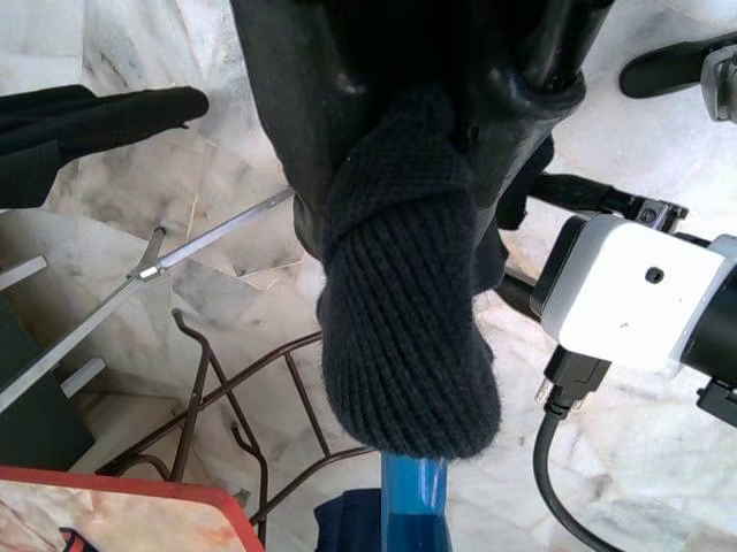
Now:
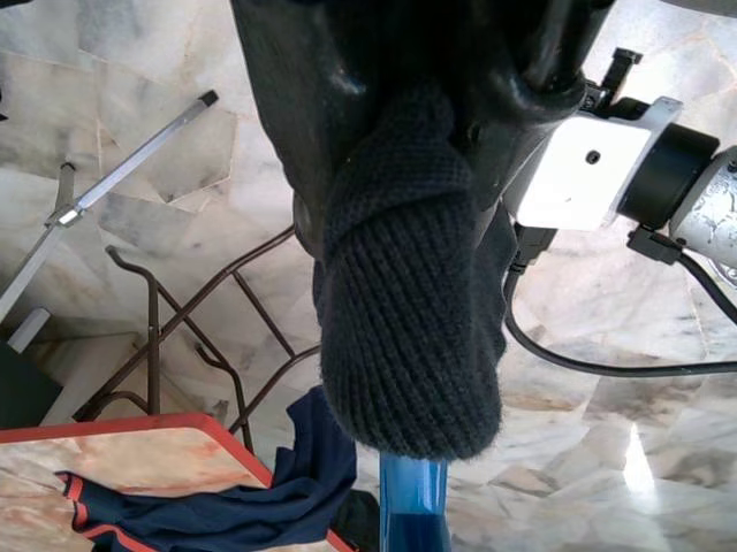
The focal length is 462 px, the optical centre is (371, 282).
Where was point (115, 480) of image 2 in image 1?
[116, 551]
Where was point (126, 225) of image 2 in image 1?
[195, 292]
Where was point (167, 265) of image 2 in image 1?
[224, 336]
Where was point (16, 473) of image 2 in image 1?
[24, 520]
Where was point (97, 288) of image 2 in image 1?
[154, 347]
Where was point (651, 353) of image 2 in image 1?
out of view
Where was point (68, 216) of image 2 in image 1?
[148, 272]
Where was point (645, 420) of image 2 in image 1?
out of view
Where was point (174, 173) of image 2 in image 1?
[252, 250]
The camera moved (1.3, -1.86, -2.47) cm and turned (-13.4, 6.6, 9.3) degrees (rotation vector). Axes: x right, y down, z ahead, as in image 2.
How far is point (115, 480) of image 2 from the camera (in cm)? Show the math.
In image 1: (116, 551)
Lens distortion: small
Without the rotation = (116, 551) rotated by (13.4, -6.6, -9.3) degrees = (113, 472)
Parallax in y = 472 - 480 = -8 px, too small to triangulate
Depth ≈ 61.9 cm
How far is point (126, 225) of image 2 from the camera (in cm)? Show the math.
In image 1: (195, 292)
Lens distortion: small
Without the rotation = (195, 292) rotated by (13.4, -6.6, -9.3) degrees = (123, 216)
Parallax in y = 216 - 225 = -9 px, too small to triangulate
Depth ≈ 114.7 cm
